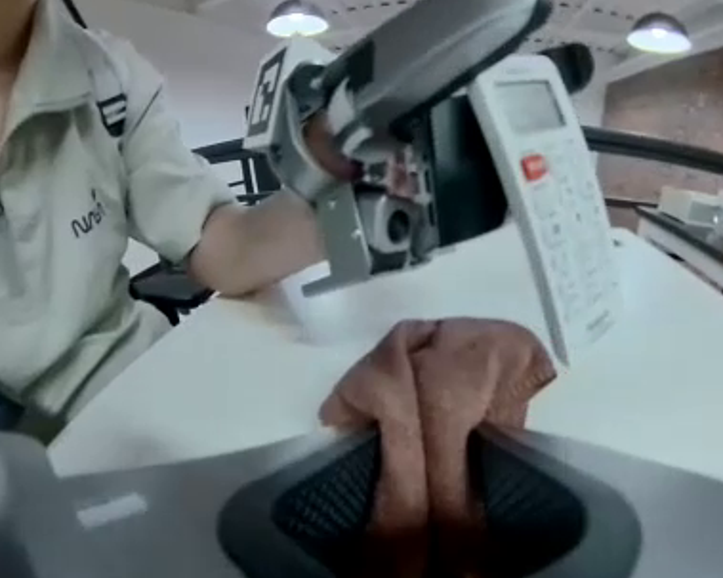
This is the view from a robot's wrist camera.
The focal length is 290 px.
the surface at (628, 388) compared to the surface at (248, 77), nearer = the surface at (628, 388)
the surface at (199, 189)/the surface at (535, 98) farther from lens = the surface at (199, 189)
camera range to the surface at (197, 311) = 30.6 centimetres
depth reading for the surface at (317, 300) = 29.9 centimetres
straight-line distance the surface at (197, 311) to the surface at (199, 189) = 13.1 centimetres
